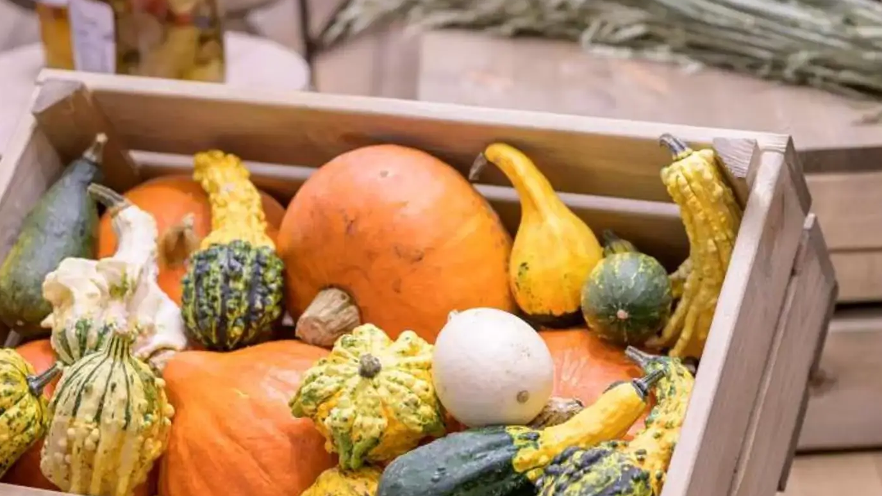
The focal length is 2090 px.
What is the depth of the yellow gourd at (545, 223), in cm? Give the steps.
Edges: (502, 143), (563, 321)
Actual span ≈ 15.9 cm
Span in pixels = √((563 − 502)² + (321 − 143)²) = 188 px
Distance = focal length × actual span ÷ span in pixels = 2090 × 15.9 ÷ 188 = 176.8 cm
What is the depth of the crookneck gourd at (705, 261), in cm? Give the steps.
Edges: (700, 146), (695, 360)
Actual span ≈ 17.1 cm
Span in pixels = √((700 − 695)² + (360 − 146)²) = 214 px
Distance = focal length × actual span ÷ span in pixels = 2090 × 17.1 ÷ 214 = 167.0 cm
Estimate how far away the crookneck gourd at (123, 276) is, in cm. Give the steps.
Edges: (92, 185), (90, 352)
Actual span ≈ 14.0 cm
Span in pixels = √((92 − 90)² + (352 − 185)²) = 167 px
Distance = focal length × actual span ÷ span in pixels = 2090 × 14.0 ÷ 167 = 175.2 cm
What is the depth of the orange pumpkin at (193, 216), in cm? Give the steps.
Edges: (96, 250), (282, 208)
Actual span ≈ 17.1 cm
Span in pixels = √((282 − 96)² + (250 − 208)²) = 191 px
Distance = focal length × actual span ÷ span in pixels = 2090 × 17.1 ÷ 191 = 187.1 cm
